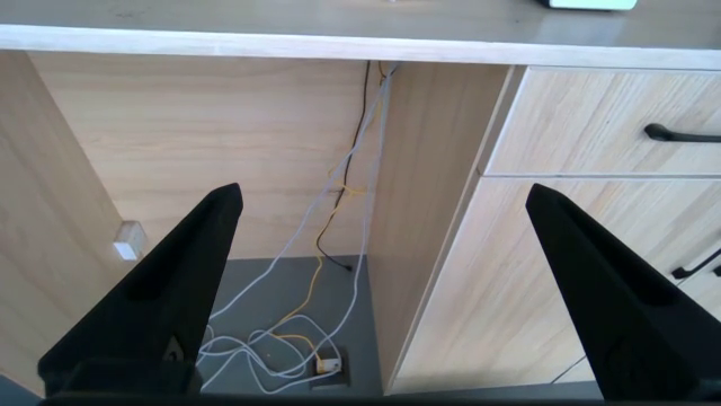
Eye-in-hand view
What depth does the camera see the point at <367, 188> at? 1.083 m
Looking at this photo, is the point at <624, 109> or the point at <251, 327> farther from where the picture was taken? the point at <251, 327>
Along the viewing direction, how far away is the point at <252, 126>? 0.906 m
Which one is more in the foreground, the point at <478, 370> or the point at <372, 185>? the point at <478, 370>
